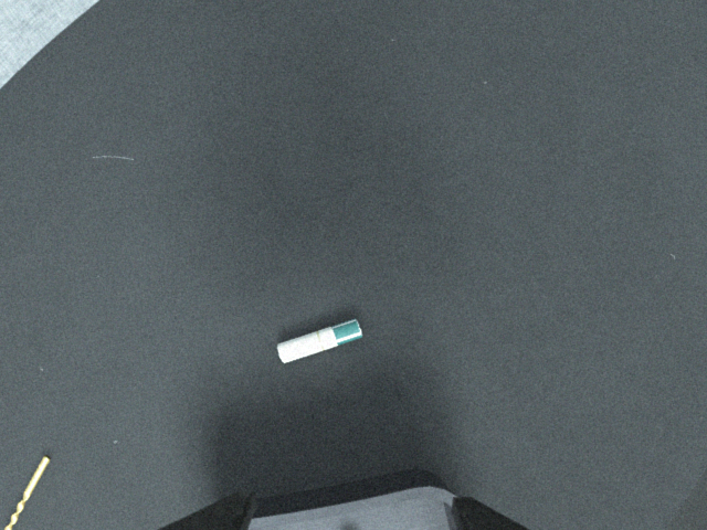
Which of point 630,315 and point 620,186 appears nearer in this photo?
point 630,315

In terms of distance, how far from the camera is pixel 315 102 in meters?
0.30

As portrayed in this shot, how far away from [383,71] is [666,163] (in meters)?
0.20

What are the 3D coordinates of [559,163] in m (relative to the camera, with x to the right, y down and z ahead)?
(0.129, -0.063, 0.283)

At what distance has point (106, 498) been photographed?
236mm

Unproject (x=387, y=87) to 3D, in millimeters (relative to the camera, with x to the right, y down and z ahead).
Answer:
(22, -116, 305)

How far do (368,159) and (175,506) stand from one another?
0.759 ft

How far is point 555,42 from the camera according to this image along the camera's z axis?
313 millimetres

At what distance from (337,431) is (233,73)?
0.803 ft

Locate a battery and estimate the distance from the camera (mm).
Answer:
(319,340), 248 mm

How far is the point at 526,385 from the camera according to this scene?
0.24 metres

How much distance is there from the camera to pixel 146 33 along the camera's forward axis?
0.34 m

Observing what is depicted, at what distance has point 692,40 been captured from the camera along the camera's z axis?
0.31 meters

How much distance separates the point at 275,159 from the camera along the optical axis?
29.3cm

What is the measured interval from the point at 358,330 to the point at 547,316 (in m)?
0.11

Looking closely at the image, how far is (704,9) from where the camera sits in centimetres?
32.6
